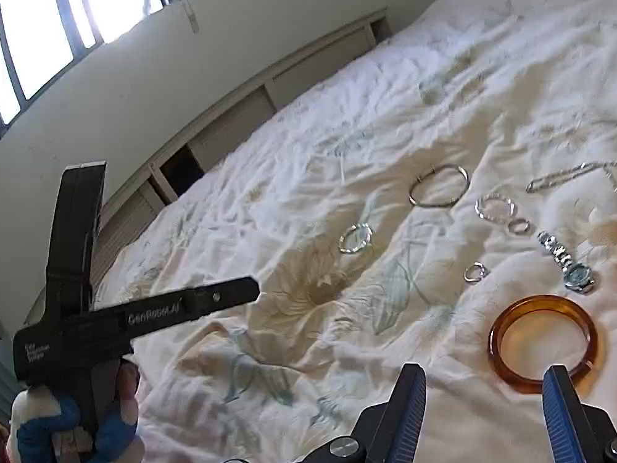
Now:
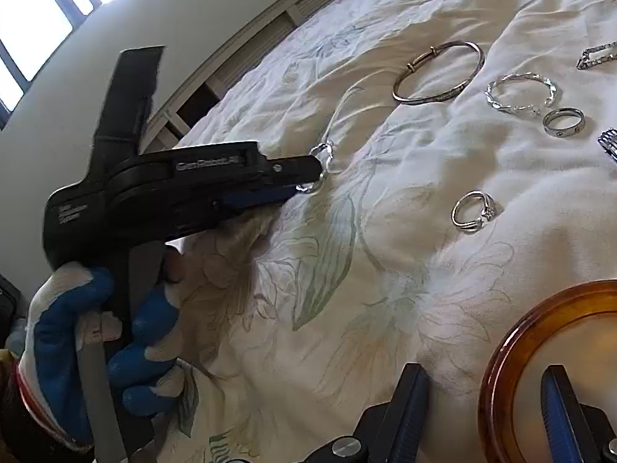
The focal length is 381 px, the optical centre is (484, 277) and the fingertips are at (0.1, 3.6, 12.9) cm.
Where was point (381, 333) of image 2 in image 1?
[433, 331]
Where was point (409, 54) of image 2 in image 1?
[417, 169]
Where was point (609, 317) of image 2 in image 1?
[541, 312]
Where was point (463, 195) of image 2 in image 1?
[469, 265]
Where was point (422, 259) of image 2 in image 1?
[451, 297]
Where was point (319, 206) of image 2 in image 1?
[375, 266]
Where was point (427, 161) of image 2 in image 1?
[446, 246]
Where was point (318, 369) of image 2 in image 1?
[397, 351]
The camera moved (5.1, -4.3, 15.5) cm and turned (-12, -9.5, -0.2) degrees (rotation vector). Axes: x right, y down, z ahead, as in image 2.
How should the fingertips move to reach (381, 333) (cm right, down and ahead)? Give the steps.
Match in image 1: (433, 331)
Lens distortion: small
With the camera's turn undone = (433, 331) rotated by (12, 9.5, 0.2) degrees = (497, 250)
Parallax in x = 497 - 381 = 116 px
Pixels from centre = 497 - 484 = 13 px
Depth = (focal length · move right - pixels from centre · move ahead) / parallax = (381 · 5.1 - 13 · 15.5) / 116 = (1943.1 - 201.5) / 116 = 1741.6 / 116 = 15.0 cm
Right of the camera ≈ -4.2 cm
Down from the camera ≈ 2.3 cm
Offset = (right, down, depth) - fingertips = (-4.2, 2.3, 15.0) - (0.1, 3.6, 12.9) = (-4.3, -1.3, 2.1) cm
Would closing now pinch that exact spot? no
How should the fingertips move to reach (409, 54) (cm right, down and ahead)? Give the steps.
Match in image 1: (417, 169)
Lens distortion: too large to triangulate
Depth by eye ≈ 25.9 cm
Right of the camera ≈ -5.9 cm
Down from the camera ≈ -17.6 cm
Offset = (right, down, depth) - fingertips = (-5.9, -17.6, 25.9) - (0.1, 3.6, 12.9) = (-6.0, -21.2, 13.0) cm
Would closing now pinch that exact spot? no
